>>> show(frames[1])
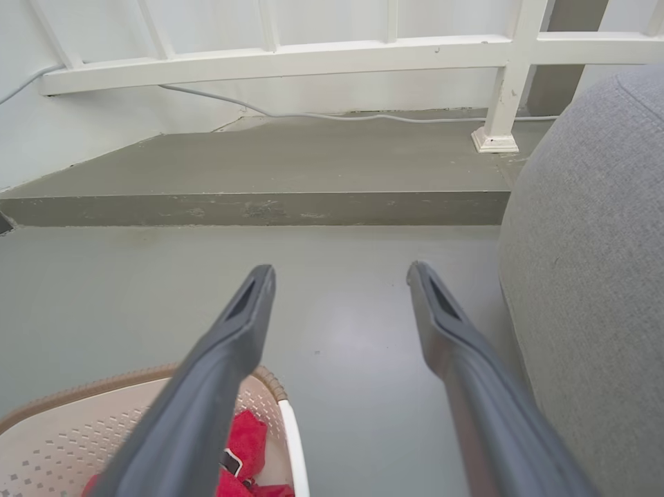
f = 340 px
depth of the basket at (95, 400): 0.289 m
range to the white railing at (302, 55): 0.549 m
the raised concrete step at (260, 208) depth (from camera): 0.620 m
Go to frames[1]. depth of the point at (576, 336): 0.226 m
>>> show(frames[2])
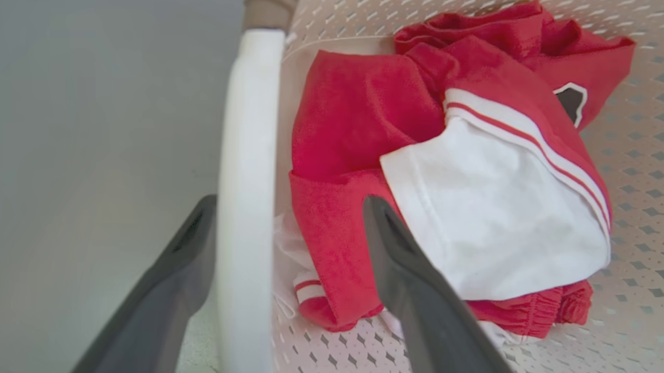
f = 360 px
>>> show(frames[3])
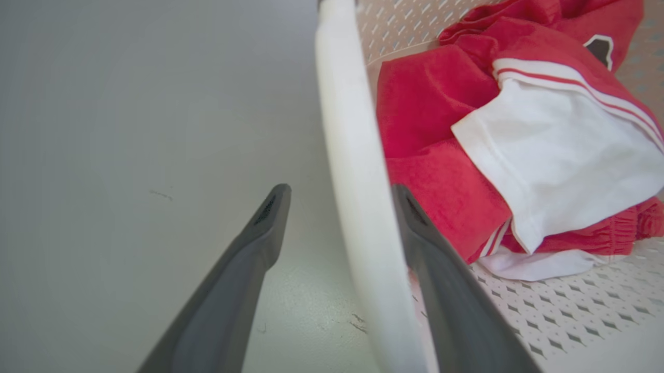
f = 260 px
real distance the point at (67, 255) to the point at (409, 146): 0.269 m
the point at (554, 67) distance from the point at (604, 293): 0.134 m
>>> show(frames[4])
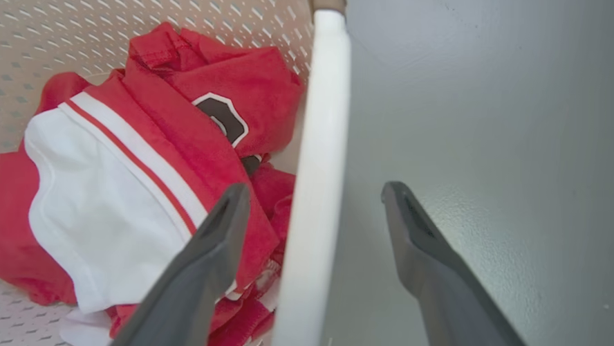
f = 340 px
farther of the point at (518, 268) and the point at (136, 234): the point at (518, 268)
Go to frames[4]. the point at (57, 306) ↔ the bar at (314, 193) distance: 0.247 m
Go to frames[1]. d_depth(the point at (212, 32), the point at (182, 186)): 0.128 m
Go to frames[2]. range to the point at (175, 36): 0.183 m
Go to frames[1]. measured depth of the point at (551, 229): 0.266 m
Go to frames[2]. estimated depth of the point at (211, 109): 0.198 m
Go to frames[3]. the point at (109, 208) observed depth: 0.189 m
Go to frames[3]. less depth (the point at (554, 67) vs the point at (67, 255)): the point at (554, 67)
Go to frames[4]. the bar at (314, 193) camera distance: 0.068 m
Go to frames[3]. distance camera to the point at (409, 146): 0.153 m
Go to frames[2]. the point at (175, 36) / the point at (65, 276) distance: 0.152 m
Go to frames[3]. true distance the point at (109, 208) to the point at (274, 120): 0.144 m
